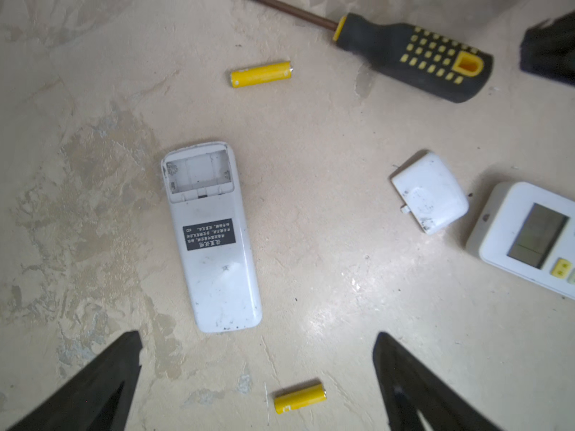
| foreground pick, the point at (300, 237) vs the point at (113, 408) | point at (113, 408) |
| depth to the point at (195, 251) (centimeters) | 17.1 |
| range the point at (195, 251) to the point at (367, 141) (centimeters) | 14.7 |
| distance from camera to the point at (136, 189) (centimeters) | 18.0 |
